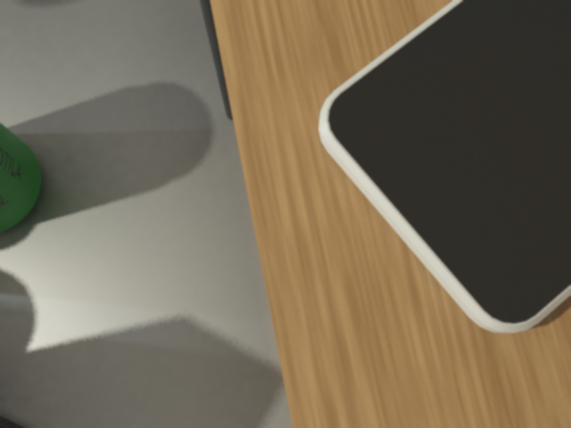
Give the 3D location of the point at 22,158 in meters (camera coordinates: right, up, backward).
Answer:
(-0.163, 0.035, -0.401)

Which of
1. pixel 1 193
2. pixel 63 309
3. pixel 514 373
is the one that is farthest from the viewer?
pixel 63 309

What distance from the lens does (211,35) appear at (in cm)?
32.9

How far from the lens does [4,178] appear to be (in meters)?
0.378

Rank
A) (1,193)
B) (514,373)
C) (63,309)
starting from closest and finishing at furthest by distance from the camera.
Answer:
(514,373) → (1,193) → (63,309)

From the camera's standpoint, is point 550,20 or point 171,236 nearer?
point 550,20

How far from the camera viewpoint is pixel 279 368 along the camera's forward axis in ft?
1.344

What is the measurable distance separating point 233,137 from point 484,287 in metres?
0.311

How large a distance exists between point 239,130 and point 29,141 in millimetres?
319

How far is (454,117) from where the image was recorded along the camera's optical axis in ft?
0.528

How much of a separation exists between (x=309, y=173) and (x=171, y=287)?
0.273m

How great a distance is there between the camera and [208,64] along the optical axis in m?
0.455

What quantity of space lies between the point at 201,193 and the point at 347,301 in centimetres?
28.7

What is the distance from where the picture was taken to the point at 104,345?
0.412 metres

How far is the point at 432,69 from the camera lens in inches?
6.45

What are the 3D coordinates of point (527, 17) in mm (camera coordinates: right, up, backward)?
(63, 51, -167)

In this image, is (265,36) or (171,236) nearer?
(265,36)

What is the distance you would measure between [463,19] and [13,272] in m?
0.351

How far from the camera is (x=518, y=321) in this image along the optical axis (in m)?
0.150

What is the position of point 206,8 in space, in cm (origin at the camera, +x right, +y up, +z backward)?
(-3.7, 9.6, -30.3)

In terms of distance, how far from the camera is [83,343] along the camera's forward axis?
1.354 ft

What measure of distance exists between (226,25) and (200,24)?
302 mm

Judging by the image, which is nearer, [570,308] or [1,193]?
[570,308]
